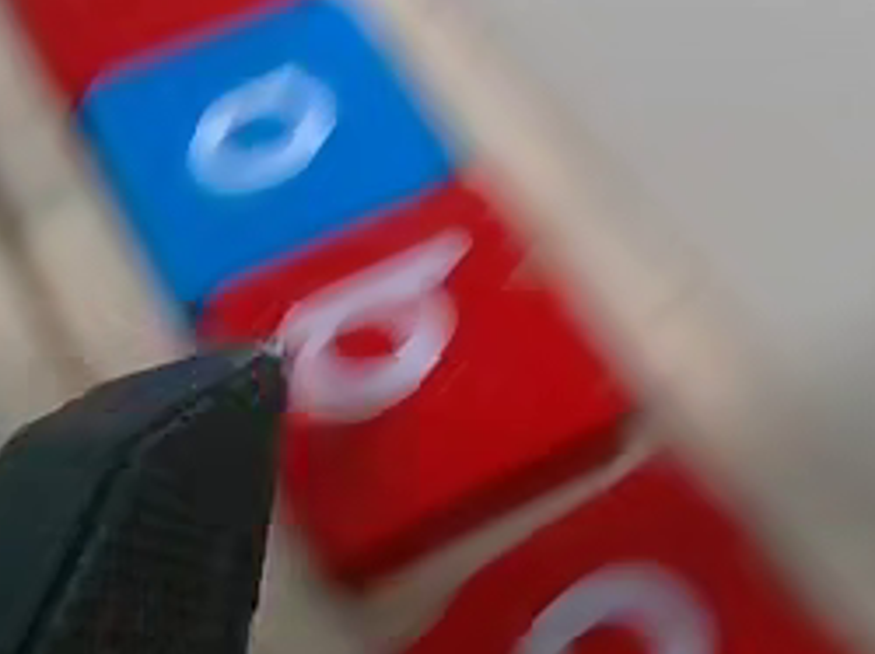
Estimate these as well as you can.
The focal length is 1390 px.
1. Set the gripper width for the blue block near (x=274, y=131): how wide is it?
0.031 m
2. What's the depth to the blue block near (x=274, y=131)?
0.144 m
